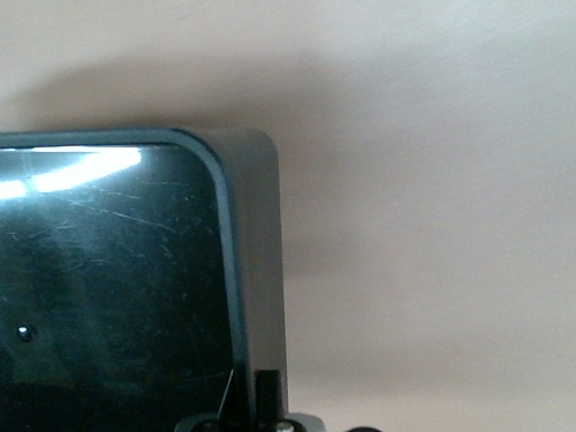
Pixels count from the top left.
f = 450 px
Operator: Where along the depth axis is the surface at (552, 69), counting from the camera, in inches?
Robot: 10.6 in
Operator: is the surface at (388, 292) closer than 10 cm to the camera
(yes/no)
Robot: No
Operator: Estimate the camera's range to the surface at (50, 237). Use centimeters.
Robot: 19.9 cm
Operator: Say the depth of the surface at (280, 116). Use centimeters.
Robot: 30.4 cm
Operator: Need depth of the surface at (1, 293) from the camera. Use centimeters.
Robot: 21.2 cm
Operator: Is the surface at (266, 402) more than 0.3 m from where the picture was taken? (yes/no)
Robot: No
